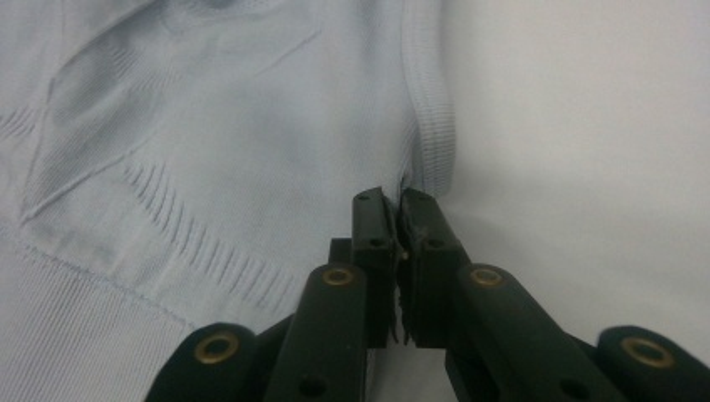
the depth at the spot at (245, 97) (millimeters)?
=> 171 millimeters
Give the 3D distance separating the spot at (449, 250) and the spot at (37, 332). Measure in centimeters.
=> 15.0 centimeters
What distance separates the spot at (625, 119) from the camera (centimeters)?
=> 14.1 centimeters
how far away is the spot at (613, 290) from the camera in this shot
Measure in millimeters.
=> 118 millimeters
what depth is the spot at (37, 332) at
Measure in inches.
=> 5.2 inches
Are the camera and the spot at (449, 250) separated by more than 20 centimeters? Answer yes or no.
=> No
